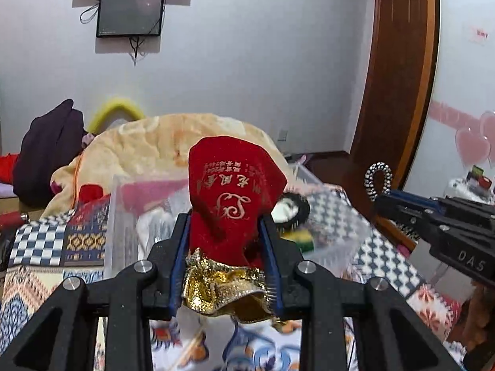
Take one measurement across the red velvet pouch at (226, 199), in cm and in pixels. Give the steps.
Real size ≈ 4.1 cm
Edges: (189, 189), (269, 212)
Apparent size = √((269 − 189)² + (212 − 189)²) = 83 px
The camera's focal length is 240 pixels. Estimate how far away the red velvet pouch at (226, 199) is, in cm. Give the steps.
Depth = focal length × real size ÷ apparent size = 240 × 4.1 ÷ 83 = 11.9 cm
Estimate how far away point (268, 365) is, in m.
0.155
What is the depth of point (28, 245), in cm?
22.9
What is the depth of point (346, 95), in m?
2.116
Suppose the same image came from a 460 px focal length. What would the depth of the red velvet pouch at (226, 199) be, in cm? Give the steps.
Depth = focal length × real size ÷ apparent size = 460 × 4.1 ÷ 83 = 22.7 cm
